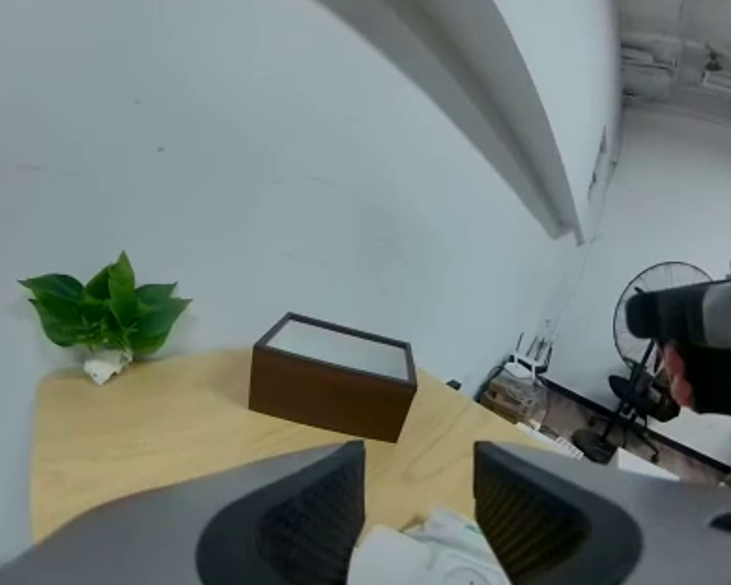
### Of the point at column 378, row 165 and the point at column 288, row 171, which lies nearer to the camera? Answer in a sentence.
It looks like the point at column 288, row 171 is nearer.

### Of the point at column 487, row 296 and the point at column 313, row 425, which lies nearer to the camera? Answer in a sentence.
It looks like the point at column 313, row 425 is nearer.

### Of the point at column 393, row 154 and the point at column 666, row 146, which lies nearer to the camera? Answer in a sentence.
It looks like the point at column 393, row 154 is nearer.

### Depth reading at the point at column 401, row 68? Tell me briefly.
0.501 meters or so.

